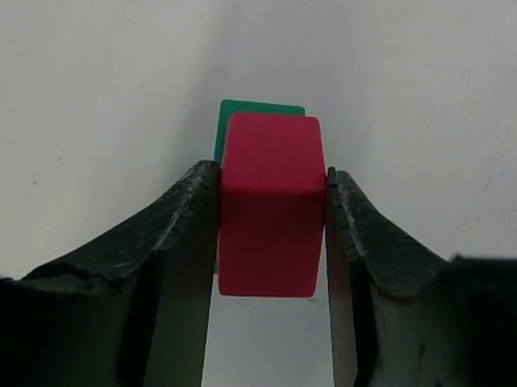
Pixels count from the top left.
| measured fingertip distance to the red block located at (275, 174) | 2 mm |
